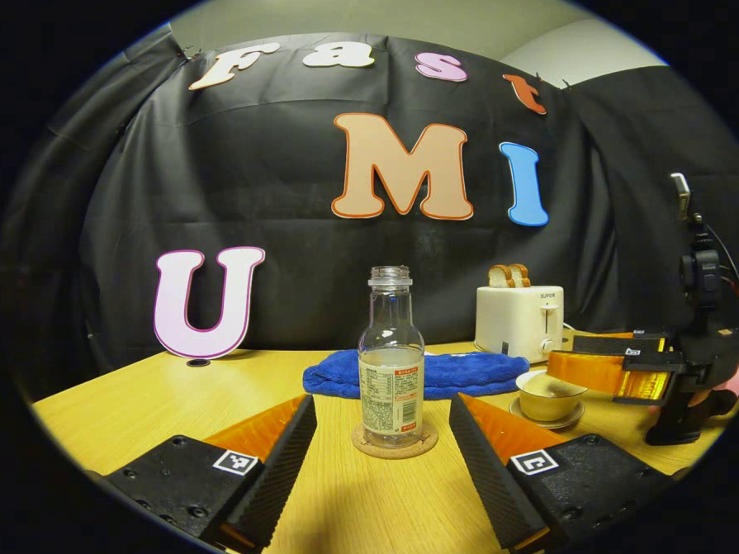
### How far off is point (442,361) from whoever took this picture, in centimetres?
41.6 centimetres

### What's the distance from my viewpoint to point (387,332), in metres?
0.214 metres

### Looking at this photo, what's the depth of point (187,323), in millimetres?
506 millimetres

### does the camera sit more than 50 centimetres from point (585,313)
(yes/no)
yes

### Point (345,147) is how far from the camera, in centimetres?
57.1 centimetres

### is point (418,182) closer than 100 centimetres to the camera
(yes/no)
yes

